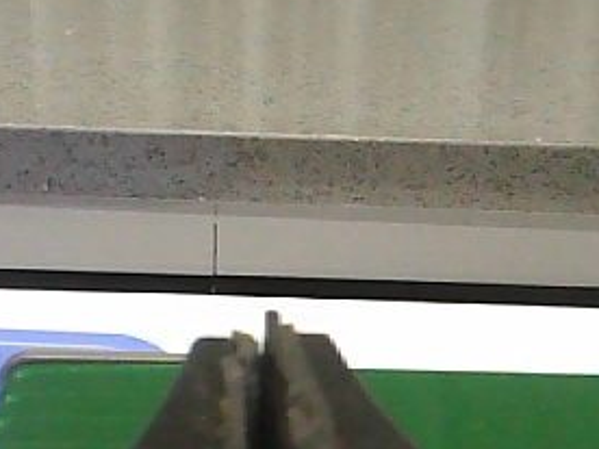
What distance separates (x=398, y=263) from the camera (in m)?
0.604

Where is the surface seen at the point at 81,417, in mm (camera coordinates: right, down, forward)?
(-74, 65, 361)

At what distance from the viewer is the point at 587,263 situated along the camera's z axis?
604 millimetres

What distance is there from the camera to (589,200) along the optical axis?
58.3cm

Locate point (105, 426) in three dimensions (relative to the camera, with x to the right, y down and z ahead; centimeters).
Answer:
(-6.5, 6.7, 35.8)

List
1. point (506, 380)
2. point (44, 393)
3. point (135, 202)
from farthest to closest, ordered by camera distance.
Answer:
1. point (135, 202)
2. point (506, 380)
3. point (44, 393)

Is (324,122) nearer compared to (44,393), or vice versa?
(44,393)

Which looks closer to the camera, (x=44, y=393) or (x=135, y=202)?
(x=44, y=393)

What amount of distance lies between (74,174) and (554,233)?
26.5 cm

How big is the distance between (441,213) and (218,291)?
0.134 m

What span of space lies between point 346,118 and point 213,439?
1.678 ft

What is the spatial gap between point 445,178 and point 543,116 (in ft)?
0.261

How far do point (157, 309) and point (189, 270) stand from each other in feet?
0.110

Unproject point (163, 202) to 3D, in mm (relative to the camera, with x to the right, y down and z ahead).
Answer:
(-75, -12, 582)

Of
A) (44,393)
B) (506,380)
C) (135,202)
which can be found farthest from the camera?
(135,202)

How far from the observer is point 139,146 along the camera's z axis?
1.853 ft

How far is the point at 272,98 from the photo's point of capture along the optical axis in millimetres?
628

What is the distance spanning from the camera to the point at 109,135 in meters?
0.562

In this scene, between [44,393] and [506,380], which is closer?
[44,393]

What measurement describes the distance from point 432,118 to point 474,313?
111mm

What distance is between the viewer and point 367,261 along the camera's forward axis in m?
0.603

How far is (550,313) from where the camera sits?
597 millimetres

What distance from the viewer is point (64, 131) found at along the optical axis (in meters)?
0.560
